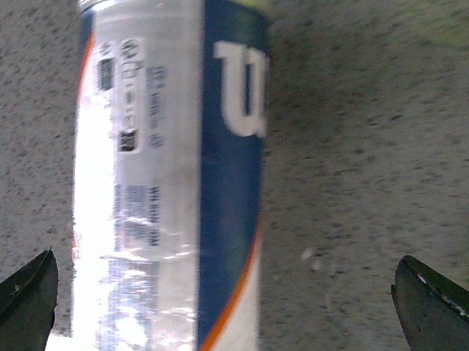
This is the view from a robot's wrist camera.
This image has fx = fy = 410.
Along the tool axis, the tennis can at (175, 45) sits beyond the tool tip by 0.06 m.
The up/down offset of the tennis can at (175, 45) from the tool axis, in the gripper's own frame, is 0.04 m up.
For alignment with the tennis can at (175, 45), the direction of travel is left.
